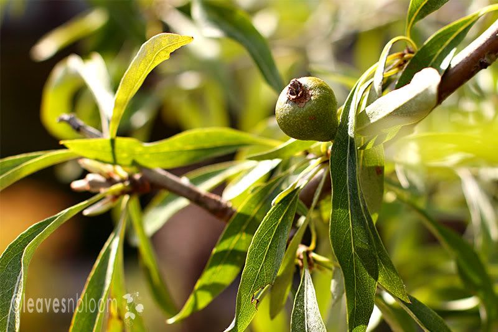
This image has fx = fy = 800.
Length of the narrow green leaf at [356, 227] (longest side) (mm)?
About 73mm
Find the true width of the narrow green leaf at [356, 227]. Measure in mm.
About 14mm
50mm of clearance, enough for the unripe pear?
Yep
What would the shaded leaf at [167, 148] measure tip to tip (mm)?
About 84mm
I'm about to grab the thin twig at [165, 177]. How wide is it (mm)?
About 7mm
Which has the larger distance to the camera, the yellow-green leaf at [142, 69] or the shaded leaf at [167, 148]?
The shaded leaf
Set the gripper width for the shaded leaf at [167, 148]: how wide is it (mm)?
About 11mm
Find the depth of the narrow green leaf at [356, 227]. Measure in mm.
About 247mm
